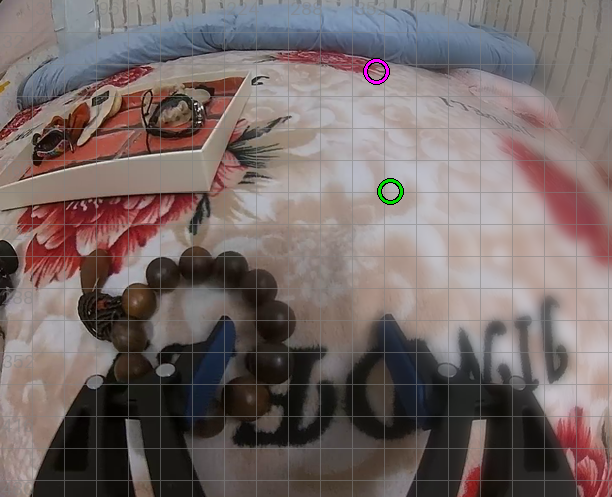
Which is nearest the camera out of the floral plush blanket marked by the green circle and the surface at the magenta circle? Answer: floral plush blanket marked by the green circle
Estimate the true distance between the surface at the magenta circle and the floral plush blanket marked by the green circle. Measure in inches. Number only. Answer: 17.3
